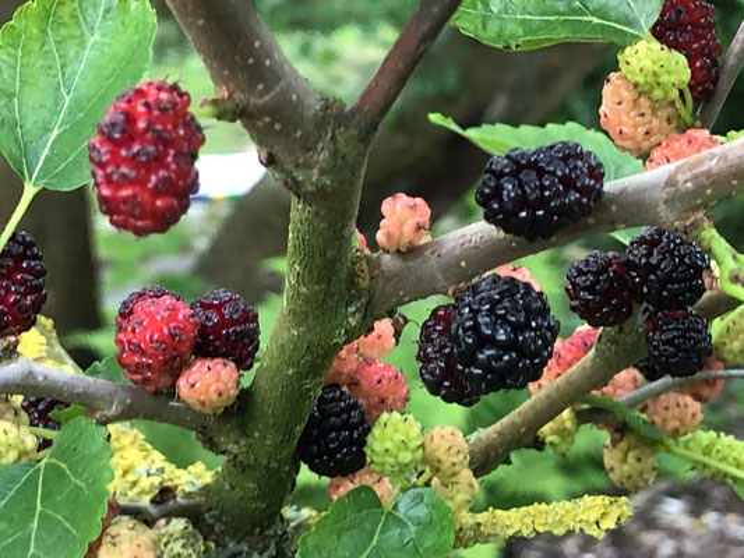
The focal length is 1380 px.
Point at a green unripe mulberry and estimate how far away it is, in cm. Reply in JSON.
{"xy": [655, 69], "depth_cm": 29.8}
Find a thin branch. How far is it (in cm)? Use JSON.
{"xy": [567, 391], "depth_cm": 33.5}
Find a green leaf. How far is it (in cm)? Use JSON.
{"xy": [546, 136], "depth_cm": 39.6}
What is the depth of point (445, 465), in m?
0.31
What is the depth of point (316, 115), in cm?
24.4
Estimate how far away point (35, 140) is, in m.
0.30
